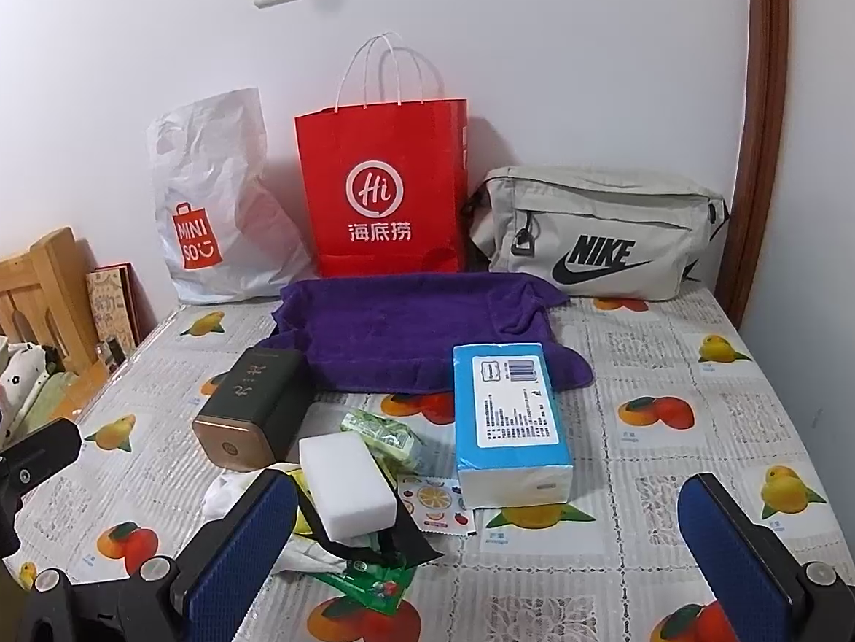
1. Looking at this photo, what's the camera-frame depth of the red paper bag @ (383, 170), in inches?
It's 22.7 in away.
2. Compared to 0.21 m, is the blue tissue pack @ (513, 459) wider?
No.
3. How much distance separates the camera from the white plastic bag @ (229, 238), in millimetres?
The depth is 552 mm.
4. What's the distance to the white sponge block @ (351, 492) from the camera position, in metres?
It's 0.288 m away.
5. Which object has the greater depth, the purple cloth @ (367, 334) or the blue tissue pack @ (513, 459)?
Looks like the purple cloth.
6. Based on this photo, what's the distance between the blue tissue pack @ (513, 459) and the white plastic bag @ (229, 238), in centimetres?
I get 50.3 cm.
